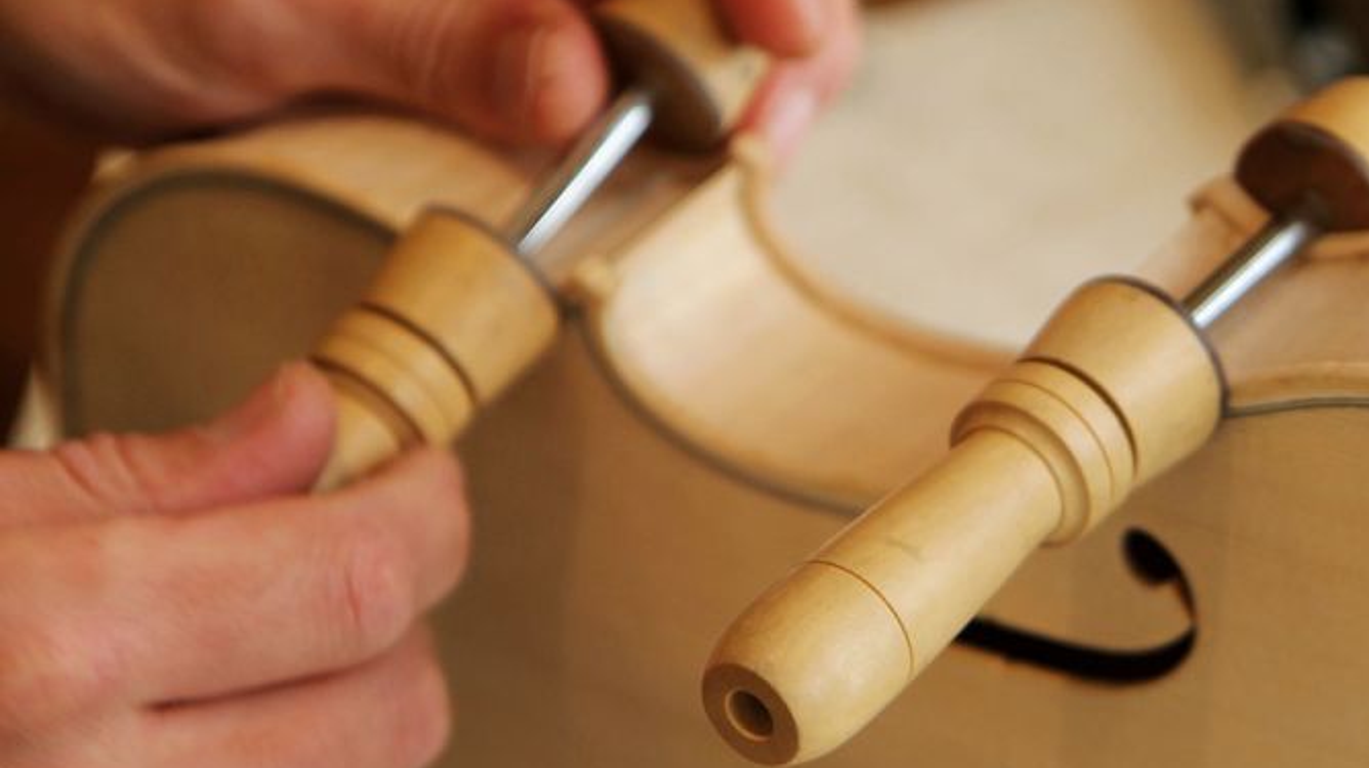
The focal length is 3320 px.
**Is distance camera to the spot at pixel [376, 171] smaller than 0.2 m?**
No

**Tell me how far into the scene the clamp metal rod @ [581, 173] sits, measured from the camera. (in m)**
0.424

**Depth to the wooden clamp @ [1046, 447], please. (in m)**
0.365

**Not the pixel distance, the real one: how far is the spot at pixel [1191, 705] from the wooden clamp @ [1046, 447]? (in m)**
0.044

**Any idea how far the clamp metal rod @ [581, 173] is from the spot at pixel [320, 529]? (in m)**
0.064

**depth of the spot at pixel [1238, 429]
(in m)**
0.376

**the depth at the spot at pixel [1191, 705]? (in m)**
0.392

